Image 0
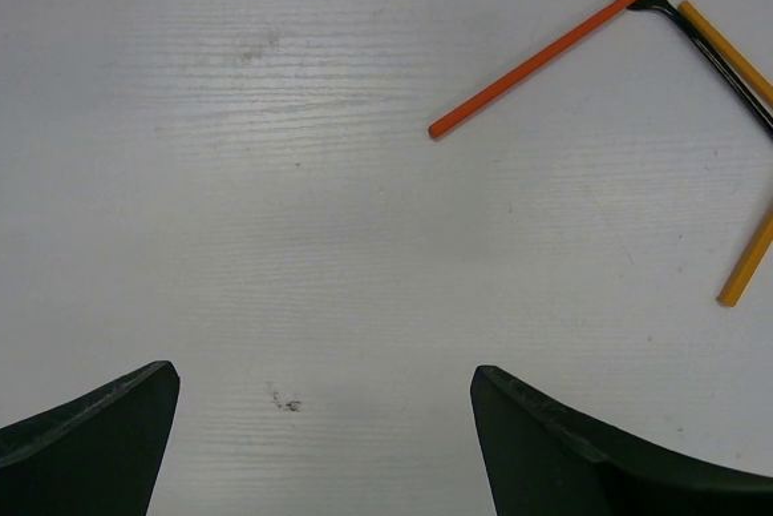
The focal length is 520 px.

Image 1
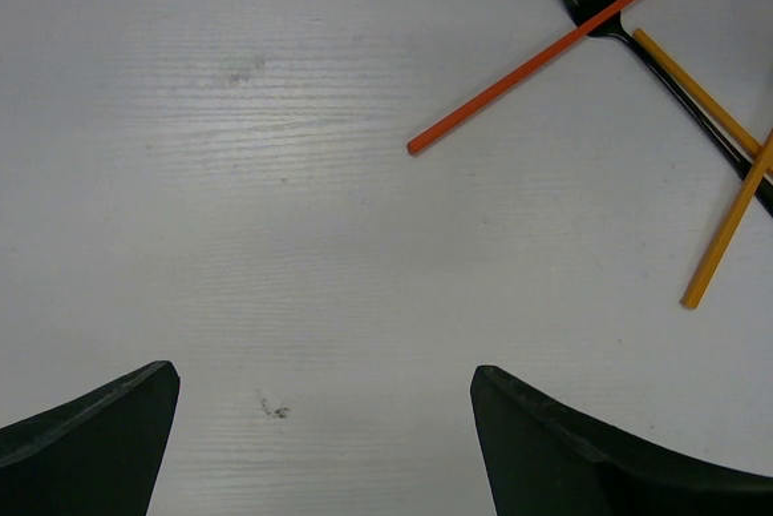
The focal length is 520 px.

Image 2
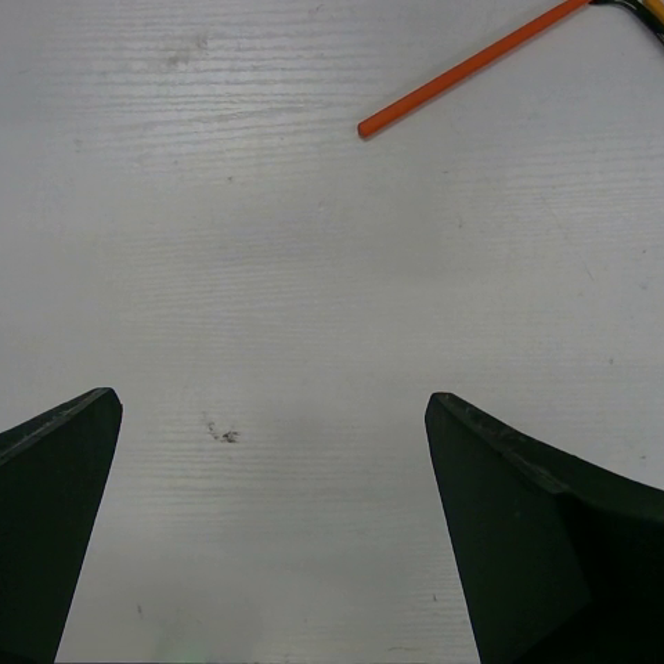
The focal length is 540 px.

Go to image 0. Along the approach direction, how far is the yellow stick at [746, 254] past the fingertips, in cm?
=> 11.1cm.
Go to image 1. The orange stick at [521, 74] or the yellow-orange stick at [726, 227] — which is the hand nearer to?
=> The orange stick.
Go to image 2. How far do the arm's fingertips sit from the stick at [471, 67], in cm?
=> 19.0cm.
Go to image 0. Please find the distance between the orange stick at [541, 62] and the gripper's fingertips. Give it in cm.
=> 20.4cm.
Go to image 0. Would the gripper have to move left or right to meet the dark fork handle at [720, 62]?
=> Right.
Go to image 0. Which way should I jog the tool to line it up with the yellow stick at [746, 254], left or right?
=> Right.
